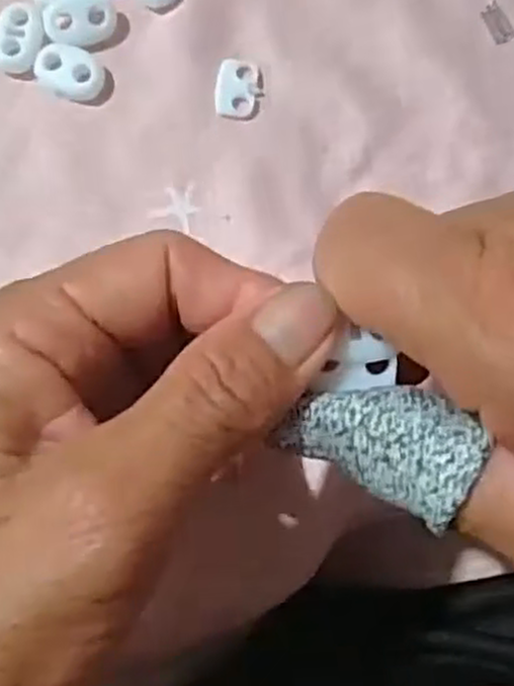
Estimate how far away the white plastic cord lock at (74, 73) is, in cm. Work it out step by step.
Opposite edges: (33, 73), (106, 73)
Physical size ≈ 2.3 cm
Size in the image = 106 − 33 = 73 px
Focal length ≈ 790 px
Depth = focal length × physical size / size in the image = 790 × 2.3 / 73 = 24.9 cm
